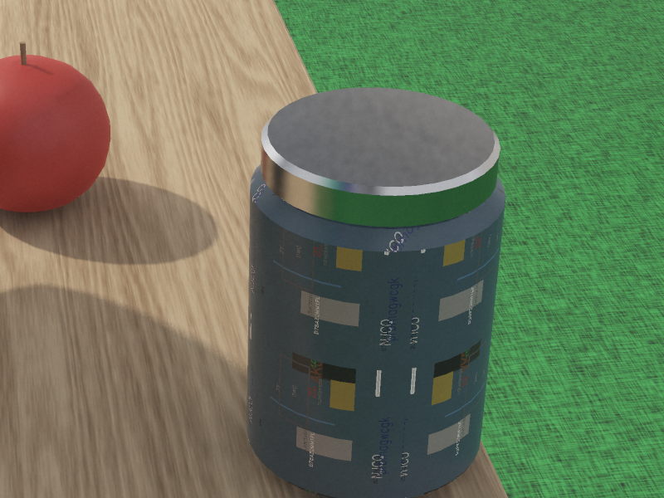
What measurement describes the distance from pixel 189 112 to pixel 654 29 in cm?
243.4

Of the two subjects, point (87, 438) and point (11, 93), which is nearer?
point (87, 438)

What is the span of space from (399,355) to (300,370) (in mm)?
34

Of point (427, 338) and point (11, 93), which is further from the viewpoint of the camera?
point (11, 93)

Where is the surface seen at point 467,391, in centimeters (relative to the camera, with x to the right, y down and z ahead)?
(4.6, 4.8, 54.7)

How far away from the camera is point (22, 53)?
704mm

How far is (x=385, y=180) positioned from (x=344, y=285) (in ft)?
0.119

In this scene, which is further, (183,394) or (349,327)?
(183,394)

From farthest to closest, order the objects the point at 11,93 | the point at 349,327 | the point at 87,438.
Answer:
1. the point at 11,93
2. the point at 87,438
3. the point at 349,327

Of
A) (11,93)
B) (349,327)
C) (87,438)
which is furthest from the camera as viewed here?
(11,93)

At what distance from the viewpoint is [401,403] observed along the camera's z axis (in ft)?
1.745

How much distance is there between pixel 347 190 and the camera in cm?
49.7

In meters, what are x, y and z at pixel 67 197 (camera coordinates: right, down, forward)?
(-0.117, -0.023, 0.714)

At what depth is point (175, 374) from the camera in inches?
24.55

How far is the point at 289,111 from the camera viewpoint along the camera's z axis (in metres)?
0.541

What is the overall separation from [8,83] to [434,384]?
26.5cm

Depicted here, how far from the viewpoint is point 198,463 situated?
22.66 inches

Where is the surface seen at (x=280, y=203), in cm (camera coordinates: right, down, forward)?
(-1.6, -1.5, 51.7)

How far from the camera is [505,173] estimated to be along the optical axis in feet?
8.442

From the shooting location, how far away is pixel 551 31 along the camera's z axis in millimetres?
3106

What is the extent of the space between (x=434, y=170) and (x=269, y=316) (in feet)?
0.250

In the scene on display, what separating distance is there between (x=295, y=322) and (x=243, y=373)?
106 millimetres

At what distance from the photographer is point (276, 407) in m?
0.548
